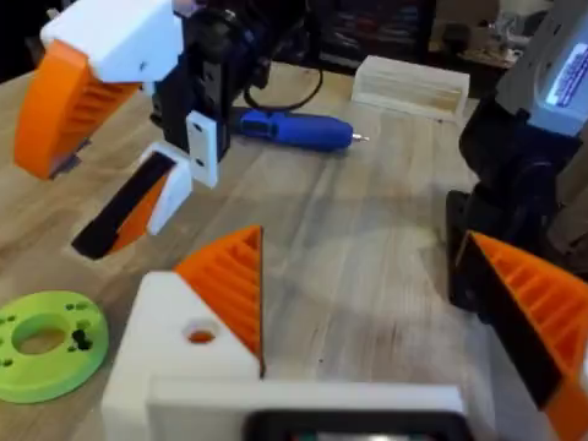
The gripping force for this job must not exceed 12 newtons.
Estimate the real-world distance between the spot at (317, 349) and the point seen at (414, 85). No need to be exact. Answer in a sentence.
A string stretched from the spot at (317, 349) to the point seen at (414, 85) would measure 57 cm.
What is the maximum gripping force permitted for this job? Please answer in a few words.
12 newtons
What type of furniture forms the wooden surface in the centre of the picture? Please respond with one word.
Table
Is the blue screwdriver seen at (295, 126) located more distant from the camera compared to the spot at (447, 337)?
yes
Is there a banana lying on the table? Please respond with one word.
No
Depth to the point seen at (414, 85), please. No need to be exact. Answer in a sentence.
The distance from the camera to the point seen at (414, 85) is 78 cm.
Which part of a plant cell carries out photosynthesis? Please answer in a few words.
The chloroplast
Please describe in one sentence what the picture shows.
The picture shows white and orange gripper parts above a light wooden table, on which there are a blue tool with a metal tip, a round green part with holes and a pale open container.
